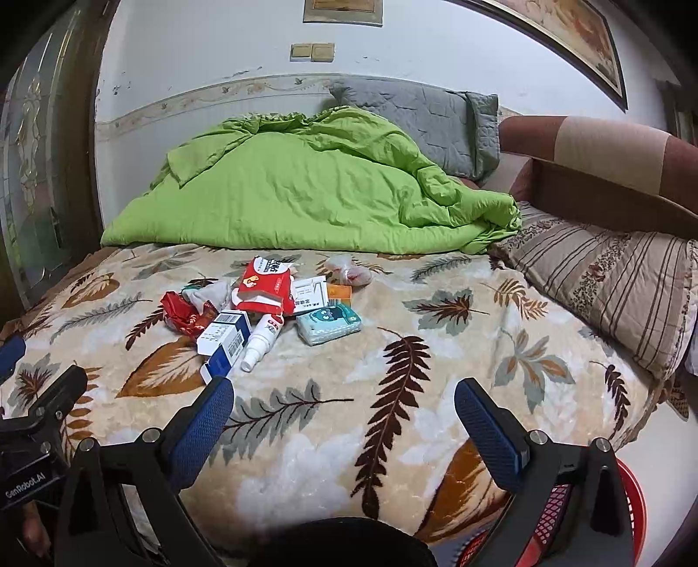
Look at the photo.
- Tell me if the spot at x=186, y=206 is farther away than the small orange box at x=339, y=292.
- yes
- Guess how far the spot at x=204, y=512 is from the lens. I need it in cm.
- 14 cm
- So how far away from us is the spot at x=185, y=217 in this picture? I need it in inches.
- 24 in
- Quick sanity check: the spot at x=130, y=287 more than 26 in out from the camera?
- no
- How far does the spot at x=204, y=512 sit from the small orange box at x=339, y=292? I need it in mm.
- 342 mm
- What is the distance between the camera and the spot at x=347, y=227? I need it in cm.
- 65 cm
